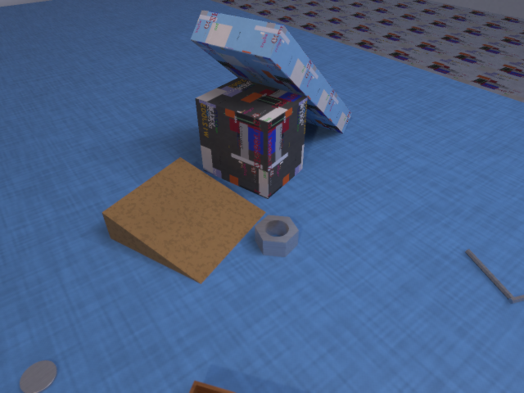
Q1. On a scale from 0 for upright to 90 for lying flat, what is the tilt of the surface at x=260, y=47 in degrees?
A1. 40

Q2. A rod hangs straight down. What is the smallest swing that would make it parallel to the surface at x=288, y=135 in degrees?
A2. 0

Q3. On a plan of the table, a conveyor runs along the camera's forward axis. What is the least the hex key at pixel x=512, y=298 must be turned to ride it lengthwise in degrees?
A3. 14

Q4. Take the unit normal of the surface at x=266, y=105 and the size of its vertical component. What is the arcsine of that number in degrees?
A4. 90

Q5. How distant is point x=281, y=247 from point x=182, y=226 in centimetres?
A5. 8.7

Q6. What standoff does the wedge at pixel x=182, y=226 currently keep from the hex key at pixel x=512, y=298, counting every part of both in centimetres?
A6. 17.4

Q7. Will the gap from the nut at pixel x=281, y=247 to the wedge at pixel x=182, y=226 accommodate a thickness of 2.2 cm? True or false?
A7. False.

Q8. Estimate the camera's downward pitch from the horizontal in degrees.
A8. 38

